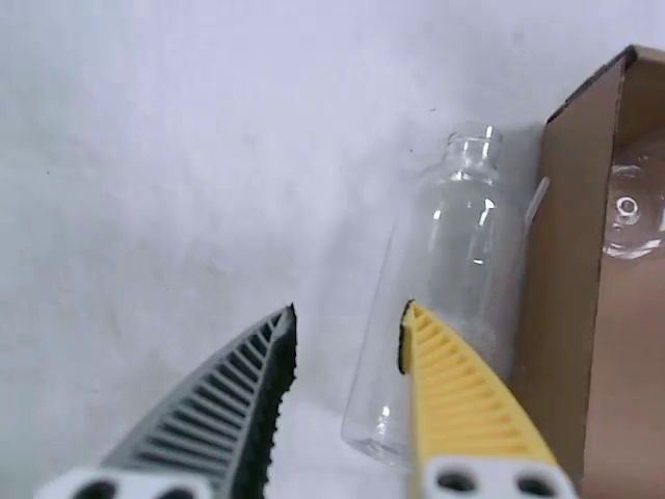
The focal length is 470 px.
(1) Estimate the distance between the camera and the cardboard box seen at column 576, row 270. Report lengths in centimeters. Format: JSON
Solution: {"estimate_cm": 14.5}
(2) What is the Euclidean distance between the cardboard box seen at column 576, row 270 and the spot at pixel column 186, row 182? Report lengths in centimeters. Format: JSON
Solution: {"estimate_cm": 13.8}
(3) What is the true 3D distance from the spot at pixel column 329, row 20 to the spot at pixel column 154, row 389? Report lengths in centimeters. Format: JSON
Solution: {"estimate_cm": 16.0}
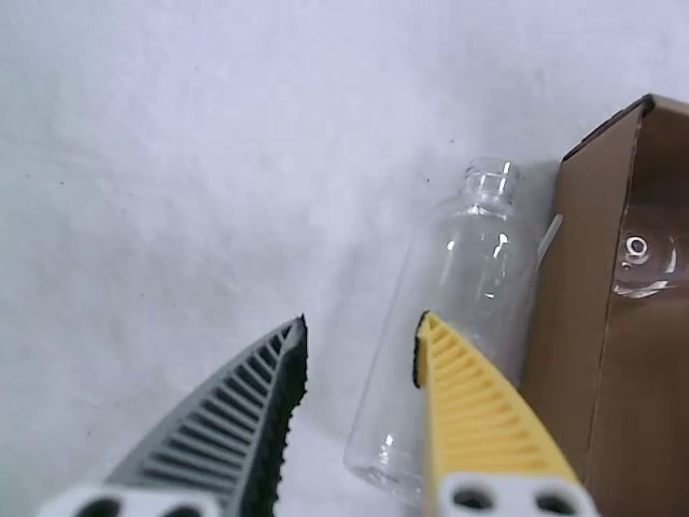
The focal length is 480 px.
(4) Estimate the distance between the camera and the topless bottle seen at column 463, row 312. Report lengths in centimeters. Format: JSON
Solution: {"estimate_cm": 18.4}
(5) What is the Euclidean distance between the spot at pixel column 303, row 71 and the topless bottle seen at column 463, row 312? Report lengths in centimeters. Format: JSON
Solution: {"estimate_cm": 11.6}
(6) What is the true 3D distance from the spot at pixel column 575, row 267 to the spot at pixel column 605, row 377? Report lengths in centimeters. Format: JSON
Solution: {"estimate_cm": 5.1}
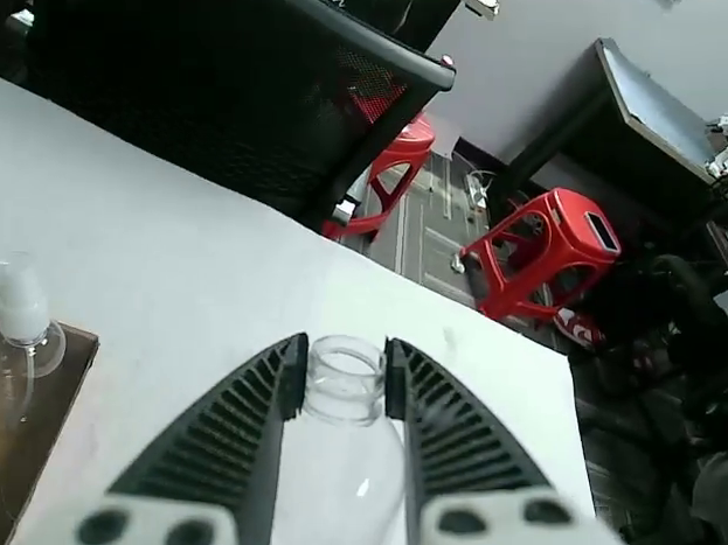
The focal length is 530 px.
(7) Estimate the distance between the camera and the spot at pixel column 334, row 132. Report lengths in centimeters. Format: JSON
Solution: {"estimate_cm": 63.1}
(8) What is the Euclidean distance between the spot at pixel column 654, row 155 and the spot at pixel column 674, row 41? Report lengths in centimeters. Format: JSON
Solution: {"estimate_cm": 39.2}
(9) What is the true 3D distance from the spot at pixel column 647, row 266 to the spot at pixel column 499, row 161? Report lengths in centimeters. Format: JSON
Solution: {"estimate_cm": 89.5}
